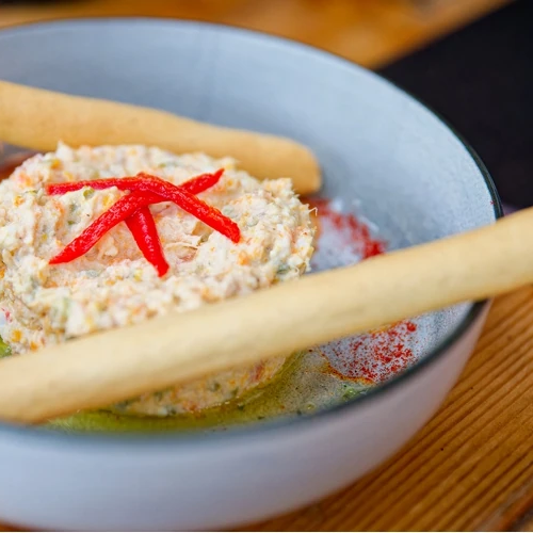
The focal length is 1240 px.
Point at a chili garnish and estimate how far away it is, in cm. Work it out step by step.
Pixel: (142, 213)
Opposite edges: (50, 260), (233, 222)
Size in pixels = √((233 − 50)² + (260 − 222)²) = 187 px
True size ≈ 5.3 cm
Depth = focal length × true size ÷ size in pixels = 1240 × 5.3 ÷ 187 = 35.1 cm
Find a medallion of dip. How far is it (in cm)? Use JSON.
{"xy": [123, 262], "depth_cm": 34.3}
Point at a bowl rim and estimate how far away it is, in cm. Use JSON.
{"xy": [116, 437], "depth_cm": 26.7}
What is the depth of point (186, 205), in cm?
35.2
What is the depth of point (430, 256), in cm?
30.7
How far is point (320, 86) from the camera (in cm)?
42.1
